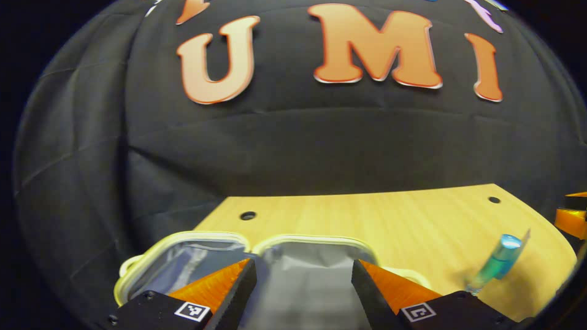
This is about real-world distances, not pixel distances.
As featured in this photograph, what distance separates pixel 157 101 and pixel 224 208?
1.761 ft

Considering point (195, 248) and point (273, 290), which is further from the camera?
point (195, 248)

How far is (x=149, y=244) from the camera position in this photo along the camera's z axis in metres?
0.664

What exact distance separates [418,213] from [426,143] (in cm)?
25.8

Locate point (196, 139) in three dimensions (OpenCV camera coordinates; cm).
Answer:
(-34.2, -10.7, 63.0)

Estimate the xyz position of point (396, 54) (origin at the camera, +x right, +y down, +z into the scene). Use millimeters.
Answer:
(280, -364, 415)

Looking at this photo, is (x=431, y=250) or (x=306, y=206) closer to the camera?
(x=431, y=250)

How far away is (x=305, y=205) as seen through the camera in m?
0.617

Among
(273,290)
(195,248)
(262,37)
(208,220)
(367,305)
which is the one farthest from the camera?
(208,220)

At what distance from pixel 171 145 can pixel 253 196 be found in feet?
1.301

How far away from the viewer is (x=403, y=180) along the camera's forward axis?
0.598m

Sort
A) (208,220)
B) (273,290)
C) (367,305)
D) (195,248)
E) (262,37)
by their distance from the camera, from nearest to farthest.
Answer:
(367,305) < (273,290) < (195,248) < (262,37) < (208,220)

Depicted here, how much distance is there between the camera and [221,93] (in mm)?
547

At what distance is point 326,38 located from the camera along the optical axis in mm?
428

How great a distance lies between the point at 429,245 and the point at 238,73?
2.375 feet

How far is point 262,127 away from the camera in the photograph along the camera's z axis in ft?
1.914

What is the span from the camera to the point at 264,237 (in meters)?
0.469

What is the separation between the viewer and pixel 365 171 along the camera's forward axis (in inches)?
23.78

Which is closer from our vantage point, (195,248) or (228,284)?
(228,284)

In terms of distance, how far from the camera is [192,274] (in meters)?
0.287

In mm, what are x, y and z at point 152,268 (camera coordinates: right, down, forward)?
(-307, 239, 278)

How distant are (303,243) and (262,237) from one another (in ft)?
0.510

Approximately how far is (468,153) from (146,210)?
1322mm
